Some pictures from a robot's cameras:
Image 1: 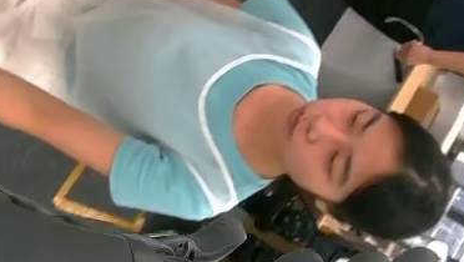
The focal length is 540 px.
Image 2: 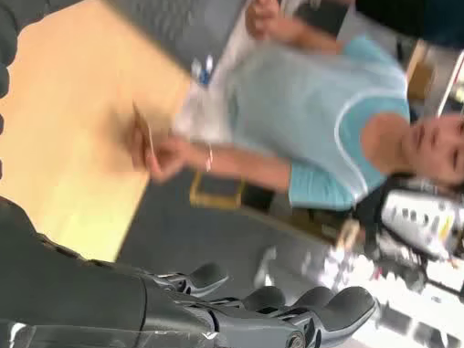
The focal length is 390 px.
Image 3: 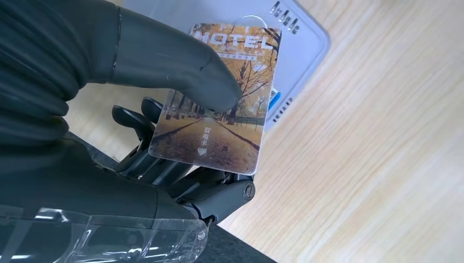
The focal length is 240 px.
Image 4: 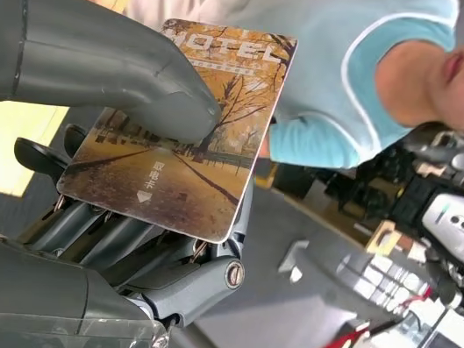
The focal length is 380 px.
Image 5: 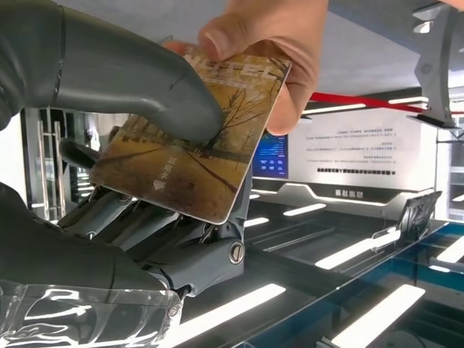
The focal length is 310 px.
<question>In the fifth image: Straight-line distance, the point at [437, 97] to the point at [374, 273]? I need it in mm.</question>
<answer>around 2070 mm</answer>
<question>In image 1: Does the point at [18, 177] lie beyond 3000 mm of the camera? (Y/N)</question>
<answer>N</answer>
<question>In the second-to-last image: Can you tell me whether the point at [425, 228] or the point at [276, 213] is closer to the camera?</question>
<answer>the point at [425, 228]</answer>
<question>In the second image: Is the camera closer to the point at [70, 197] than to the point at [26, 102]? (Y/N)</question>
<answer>N</answer>
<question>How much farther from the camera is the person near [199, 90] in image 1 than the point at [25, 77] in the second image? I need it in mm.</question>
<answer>382 mm</answer>
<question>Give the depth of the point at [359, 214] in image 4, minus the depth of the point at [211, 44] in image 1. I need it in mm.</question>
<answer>1086 mm</answer>
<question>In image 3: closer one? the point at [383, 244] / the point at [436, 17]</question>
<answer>the point at [436, 17]</answer>
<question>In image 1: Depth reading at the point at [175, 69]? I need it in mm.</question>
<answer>around 863 mm</answer>
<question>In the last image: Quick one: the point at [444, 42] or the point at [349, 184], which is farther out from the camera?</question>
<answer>the point at [349, 184]</answer>
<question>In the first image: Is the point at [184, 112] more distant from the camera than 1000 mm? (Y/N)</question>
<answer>N</answer>
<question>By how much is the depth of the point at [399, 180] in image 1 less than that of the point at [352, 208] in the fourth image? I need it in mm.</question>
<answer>1328 mm</answer>
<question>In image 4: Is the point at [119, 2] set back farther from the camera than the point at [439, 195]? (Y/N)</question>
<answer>N</answer>
